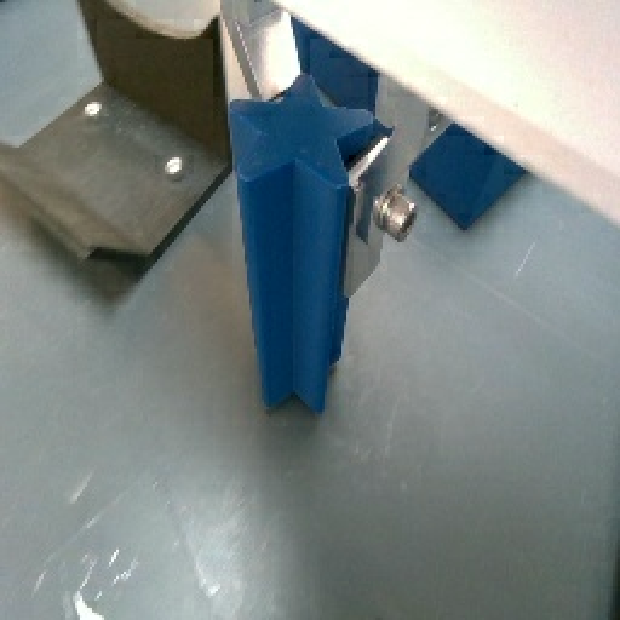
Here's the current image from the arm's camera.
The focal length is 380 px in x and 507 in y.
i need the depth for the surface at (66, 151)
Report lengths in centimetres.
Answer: 24.3 centimetres.
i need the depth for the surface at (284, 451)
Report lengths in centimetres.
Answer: 17.5 centimetres.
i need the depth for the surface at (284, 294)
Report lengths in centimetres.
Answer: 12.9 centimetres.
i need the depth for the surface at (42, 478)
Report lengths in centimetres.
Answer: 16.5 centimetres.
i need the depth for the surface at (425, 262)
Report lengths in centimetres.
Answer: 22.5 centimetres.
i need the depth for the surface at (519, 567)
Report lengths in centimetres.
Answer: 15.8 centimetres.
